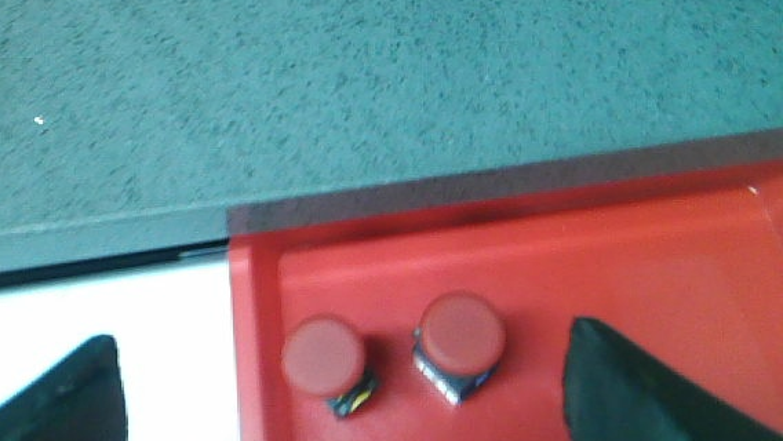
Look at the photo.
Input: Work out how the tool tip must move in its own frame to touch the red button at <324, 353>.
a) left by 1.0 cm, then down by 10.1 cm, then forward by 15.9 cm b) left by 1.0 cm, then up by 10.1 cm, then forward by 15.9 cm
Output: a) left by 1.0 cm, then down by 10.1 cm, then forward by 15.9 cm
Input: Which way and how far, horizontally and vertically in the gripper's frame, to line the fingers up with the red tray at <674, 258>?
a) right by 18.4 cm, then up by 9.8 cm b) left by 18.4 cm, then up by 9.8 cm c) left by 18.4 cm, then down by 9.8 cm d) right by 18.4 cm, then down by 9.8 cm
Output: d) right by 18.4 cm, then down by 9.8 cm
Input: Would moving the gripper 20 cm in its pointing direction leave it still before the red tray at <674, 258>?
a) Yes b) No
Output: a) Yes
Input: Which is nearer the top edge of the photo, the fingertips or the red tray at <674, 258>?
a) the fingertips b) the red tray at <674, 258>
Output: b) the red tray at <674, 258>
